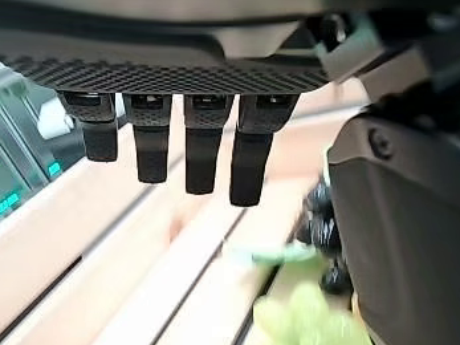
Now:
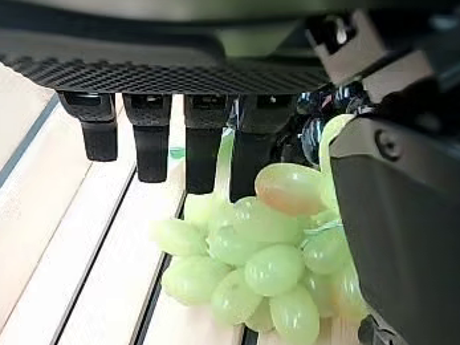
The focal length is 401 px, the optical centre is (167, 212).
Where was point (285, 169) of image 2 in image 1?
hidden
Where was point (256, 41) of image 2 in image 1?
on the gripper
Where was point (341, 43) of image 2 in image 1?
on the gripper
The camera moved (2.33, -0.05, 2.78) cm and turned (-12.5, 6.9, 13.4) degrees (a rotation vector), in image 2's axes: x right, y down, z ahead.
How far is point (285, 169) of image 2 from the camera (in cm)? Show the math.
Match in image 1: hidden, so can't triangulate
Depth ≈ 15.6 cm
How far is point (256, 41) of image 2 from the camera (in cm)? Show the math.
Match in image 1: it moves with the camera, so can't triangulate
Depth ≈ 5.8 cm
